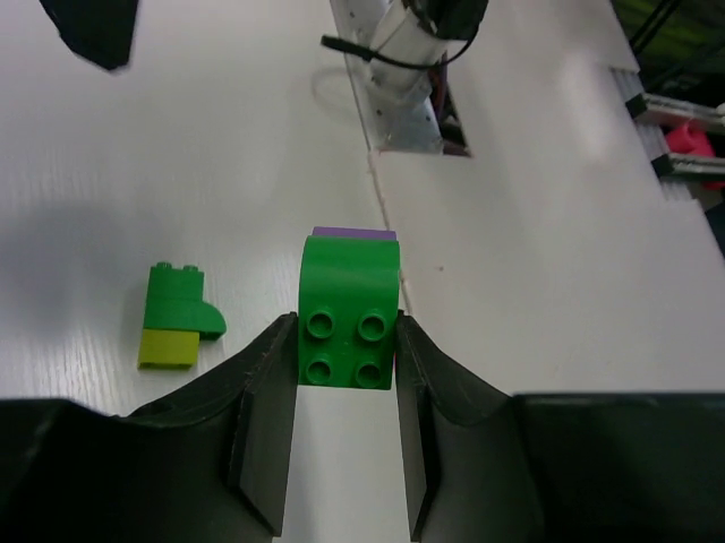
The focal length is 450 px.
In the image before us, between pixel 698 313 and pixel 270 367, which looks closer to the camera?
pixel 270 367

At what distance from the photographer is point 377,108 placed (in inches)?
17.25

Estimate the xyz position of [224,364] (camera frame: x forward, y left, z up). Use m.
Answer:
(0.100, 0.032, -0.021)

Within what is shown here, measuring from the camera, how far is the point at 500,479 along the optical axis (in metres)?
0.045

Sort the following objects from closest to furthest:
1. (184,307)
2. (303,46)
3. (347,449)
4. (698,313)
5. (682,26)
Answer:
(184,307) → (347,449) → (303,46) → (698,313) → (682,26)

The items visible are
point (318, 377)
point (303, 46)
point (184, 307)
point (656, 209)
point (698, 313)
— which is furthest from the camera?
point (656, 209)

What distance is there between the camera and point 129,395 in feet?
0.870

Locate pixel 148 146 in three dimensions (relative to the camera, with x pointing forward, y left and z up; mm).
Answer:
(320, 158, 91)

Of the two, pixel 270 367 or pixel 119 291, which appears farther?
pixel 119 291

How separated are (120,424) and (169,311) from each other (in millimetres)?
242

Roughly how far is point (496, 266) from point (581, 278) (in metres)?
0.128

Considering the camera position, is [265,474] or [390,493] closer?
[265,474]

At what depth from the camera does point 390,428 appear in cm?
33.7

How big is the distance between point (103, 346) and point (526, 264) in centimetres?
38.4

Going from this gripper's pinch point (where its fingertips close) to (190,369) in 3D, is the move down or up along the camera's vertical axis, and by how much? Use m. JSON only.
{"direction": "down", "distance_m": 0.043}

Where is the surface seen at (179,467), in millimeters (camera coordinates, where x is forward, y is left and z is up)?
(53, 22, -23)

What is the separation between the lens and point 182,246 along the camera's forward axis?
309 mm

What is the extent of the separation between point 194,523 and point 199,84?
1.200ft

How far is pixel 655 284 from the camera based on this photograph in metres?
0.568

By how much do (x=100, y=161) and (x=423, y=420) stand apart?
31.2cm

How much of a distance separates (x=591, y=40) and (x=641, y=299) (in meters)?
0.454

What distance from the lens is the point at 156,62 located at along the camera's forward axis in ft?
1.133

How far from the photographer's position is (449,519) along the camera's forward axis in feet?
0.220

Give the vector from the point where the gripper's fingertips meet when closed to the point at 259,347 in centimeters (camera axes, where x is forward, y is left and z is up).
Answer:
(-3.7, 2.0, -0.1)

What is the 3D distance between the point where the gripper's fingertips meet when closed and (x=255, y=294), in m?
0.188

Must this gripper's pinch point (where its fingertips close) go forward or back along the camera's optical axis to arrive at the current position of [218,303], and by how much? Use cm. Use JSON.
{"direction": "forward", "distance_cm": 15.8}

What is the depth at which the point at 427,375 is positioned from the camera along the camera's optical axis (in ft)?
0.304
